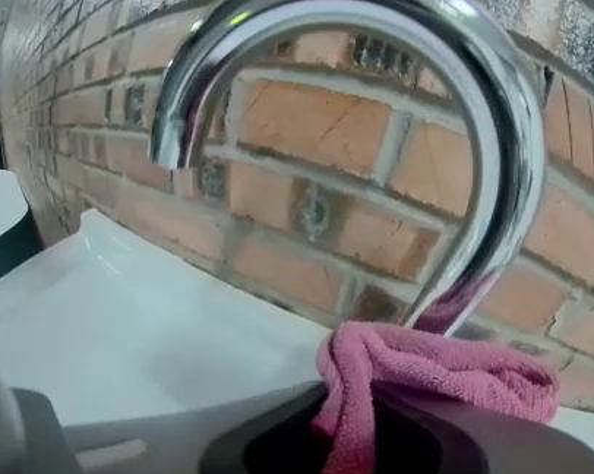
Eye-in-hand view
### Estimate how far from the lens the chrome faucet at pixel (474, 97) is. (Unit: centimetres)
4.3 cm

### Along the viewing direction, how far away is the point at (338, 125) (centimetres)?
13.3 cm

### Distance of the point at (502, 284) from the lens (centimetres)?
11.2 cm

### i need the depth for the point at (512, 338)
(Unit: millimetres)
116 mm

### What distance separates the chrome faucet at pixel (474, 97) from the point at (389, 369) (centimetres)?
10.3 cm

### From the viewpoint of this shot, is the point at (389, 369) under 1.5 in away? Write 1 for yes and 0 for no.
0

